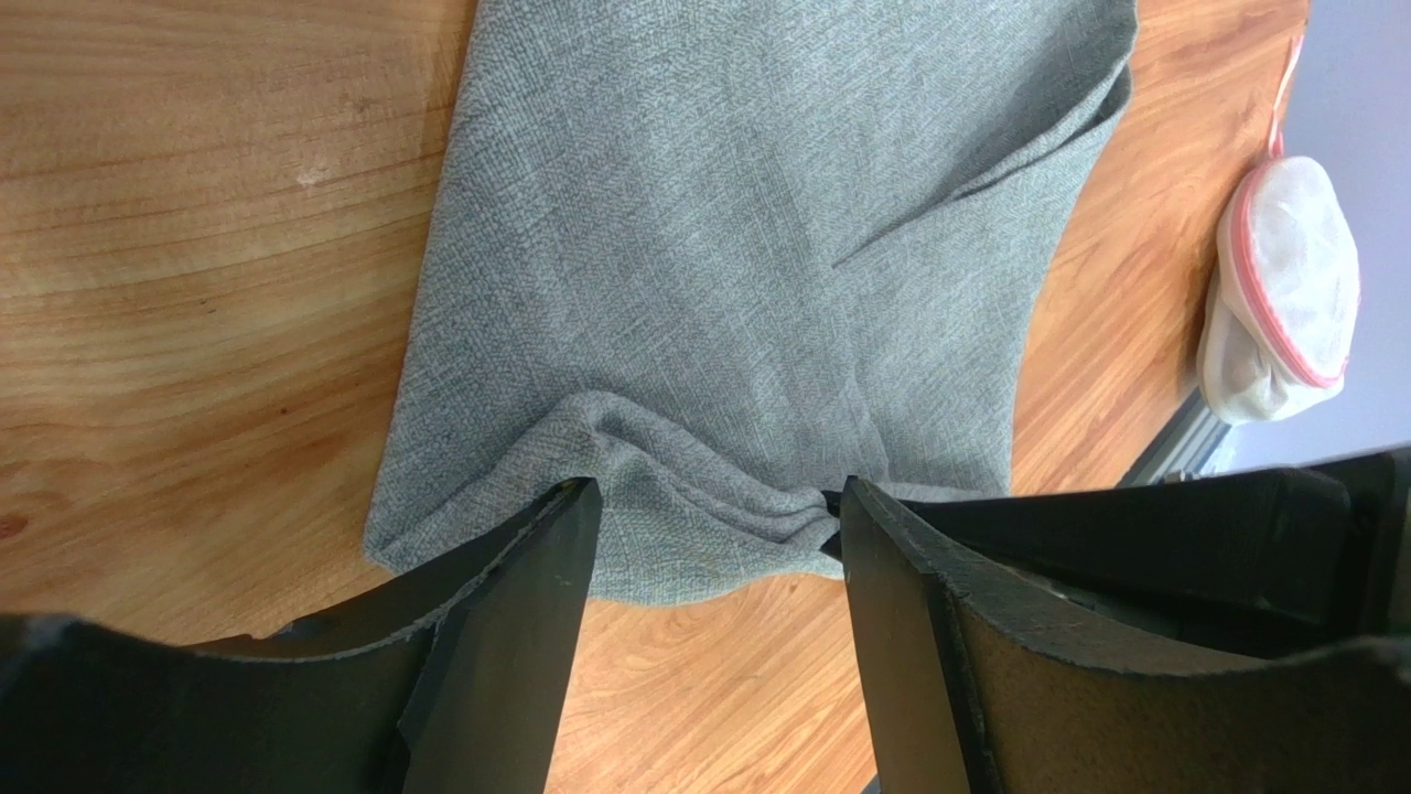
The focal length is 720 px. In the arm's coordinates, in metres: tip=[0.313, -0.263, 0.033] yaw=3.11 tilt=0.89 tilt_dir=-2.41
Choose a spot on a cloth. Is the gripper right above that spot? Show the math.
Cloth: at (762, 180)
Where the gripper would land: (653, 466)
Offset right in the image ≈ 0.038 m
Offset up in the image ≈ 0.062 m
Image right, in the arm's axes = (cos(yaw), sin(yaw)) = (cos(3.11), sin(3.11)) = (-1.000, 0.032)
Image up, in the arm's axes = (-sin(yaw), cos(yaw)) = (-0.032, -1.000)
Move = offset right × image right + offset up × image up = 0.038 × (-1.000, 0.032) + 0.062 × (-0.032, -1.000) = (-0.040, -0.061) m
Target = tip + move = (0.313, -0.263) + (-0.040, -0.061) = (0.273, -0.324) m
Distance to move = √((-0.040)² + (-0.061)²) = 0.073 m
Lined up (within 0.02 m)? 0.073 ≥ 0.02, so no
